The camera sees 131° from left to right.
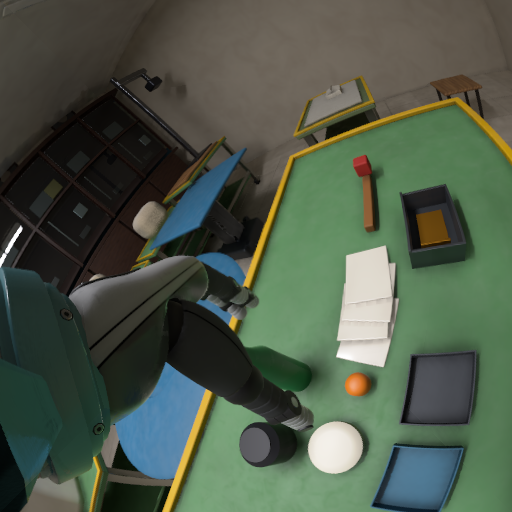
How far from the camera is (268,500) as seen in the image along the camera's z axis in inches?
8.49

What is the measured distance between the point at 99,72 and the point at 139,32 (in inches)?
40.23

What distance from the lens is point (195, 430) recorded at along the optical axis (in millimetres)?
384

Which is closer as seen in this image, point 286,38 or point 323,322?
point 323,322

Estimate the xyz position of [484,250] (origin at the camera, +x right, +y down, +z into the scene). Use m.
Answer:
(0.377, -0.009, 0.232)

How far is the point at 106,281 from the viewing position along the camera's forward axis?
0.066 metres

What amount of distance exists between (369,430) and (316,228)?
0.455 metres

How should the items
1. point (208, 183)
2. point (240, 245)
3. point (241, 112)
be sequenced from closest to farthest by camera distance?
1. point (208, 183)
2. point (240, 245)
3. point (241, 112)

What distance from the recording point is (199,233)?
9.913 ft

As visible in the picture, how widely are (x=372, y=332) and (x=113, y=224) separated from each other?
361.3 cm

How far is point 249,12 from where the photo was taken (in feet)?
5.704

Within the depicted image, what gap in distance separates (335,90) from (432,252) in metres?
1.647

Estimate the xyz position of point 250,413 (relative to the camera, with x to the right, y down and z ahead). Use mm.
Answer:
(-11, 305, 360)

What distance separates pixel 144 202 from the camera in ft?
11.163

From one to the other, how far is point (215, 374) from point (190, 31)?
4.123 meters

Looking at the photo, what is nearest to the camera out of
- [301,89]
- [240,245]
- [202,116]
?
[240,245]

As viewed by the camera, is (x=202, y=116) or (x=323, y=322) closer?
(x=323, y=322)

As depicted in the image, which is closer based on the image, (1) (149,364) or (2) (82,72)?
(1) (149,364)

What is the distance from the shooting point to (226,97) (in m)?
3.082

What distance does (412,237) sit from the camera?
0.346 meters

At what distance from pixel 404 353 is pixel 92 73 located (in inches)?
192.53

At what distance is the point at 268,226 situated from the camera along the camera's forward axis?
66.4 centimetres

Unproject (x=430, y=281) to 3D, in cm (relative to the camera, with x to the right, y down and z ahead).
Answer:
(28.5, 4.2, 28.7)
